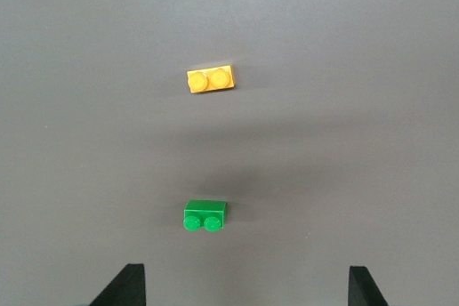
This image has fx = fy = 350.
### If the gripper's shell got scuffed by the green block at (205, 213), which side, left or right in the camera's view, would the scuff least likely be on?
right

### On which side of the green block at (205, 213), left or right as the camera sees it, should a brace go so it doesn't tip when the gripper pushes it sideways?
left

